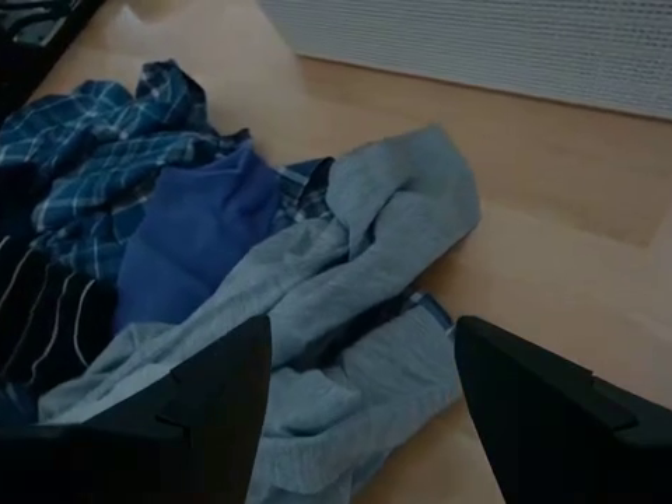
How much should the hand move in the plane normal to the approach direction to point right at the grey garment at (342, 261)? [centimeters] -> right: 0.1 and down: 3.7
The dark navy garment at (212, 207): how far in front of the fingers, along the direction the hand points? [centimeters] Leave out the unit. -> 20.1
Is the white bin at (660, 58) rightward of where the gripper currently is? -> Yes.
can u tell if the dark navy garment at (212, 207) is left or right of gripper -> left
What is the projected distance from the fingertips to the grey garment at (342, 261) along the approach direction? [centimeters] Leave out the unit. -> 13.9
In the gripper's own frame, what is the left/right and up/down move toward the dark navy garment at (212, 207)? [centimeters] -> left: 8.4 and down: 2.2
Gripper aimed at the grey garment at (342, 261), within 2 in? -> Yes.
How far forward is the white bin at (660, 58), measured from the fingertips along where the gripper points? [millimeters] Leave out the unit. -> 155
